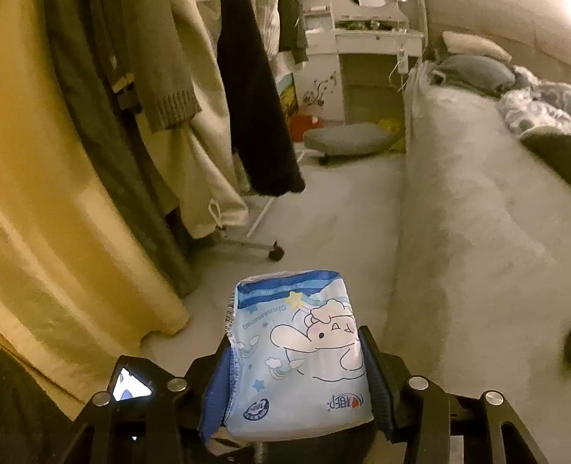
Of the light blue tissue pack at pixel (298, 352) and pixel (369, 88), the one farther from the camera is pixel (369, 88).
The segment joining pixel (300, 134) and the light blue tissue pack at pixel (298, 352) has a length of 1540 millimeters.
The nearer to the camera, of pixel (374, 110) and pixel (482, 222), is pixel (482, 222).
